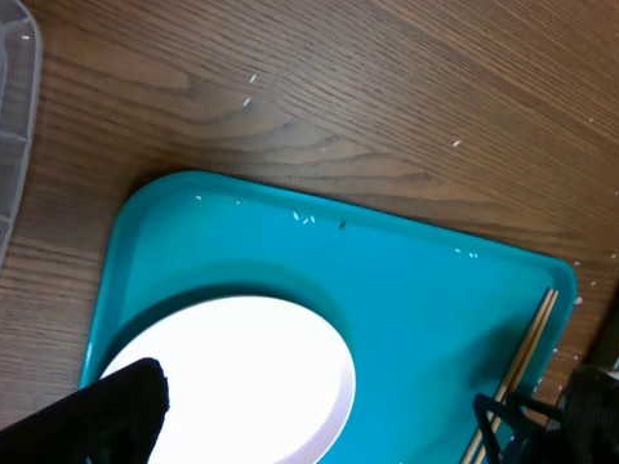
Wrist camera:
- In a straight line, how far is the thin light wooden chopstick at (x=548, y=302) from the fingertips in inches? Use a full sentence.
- Distance from the claw tips to the thin light wooden chopstick at (x=548, y=302) is estimated at 14.9 inches.
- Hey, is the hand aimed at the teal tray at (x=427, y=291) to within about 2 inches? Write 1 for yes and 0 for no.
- 0
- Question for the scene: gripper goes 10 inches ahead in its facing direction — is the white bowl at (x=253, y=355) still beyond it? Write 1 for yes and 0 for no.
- 0
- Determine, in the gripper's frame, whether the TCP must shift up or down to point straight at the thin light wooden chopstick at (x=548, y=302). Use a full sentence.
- For pointing at the thin light wooden chopstick at (x=548, y=302), the required vertical shift in the end effector's frame is down.
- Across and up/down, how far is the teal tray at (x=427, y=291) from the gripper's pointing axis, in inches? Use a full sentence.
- The in-plane displacement from the gripper axis to the teal tray at (x=427, y=291) amounts to 2.0 inches to the right and 5.2 inches down.
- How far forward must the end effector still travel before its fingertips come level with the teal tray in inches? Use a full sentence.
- Ignoring sideways offset, the teal tray is ahead of the fingertips along the gripper's pointing direction by 9.2 inches.
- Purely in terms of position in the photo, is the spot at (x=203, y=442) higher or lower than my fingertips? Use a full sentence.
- The spot at (x=203, y=442) is lower in the photo.
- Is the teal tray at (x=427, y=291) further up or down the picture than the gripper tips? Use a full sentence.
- In the picture, the teal tray at (x=427, y=291) appears further up.
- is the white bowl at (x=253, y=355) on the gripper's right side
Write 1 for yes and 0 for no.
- 0
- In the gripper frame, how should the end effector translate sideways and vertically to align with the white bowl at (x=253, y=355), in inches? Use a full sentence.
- The sideways and vertical offset from the gripper's axis to the white bowl at (x=253, y=355) is 3.3 inches to the left and 5.6 inches down.
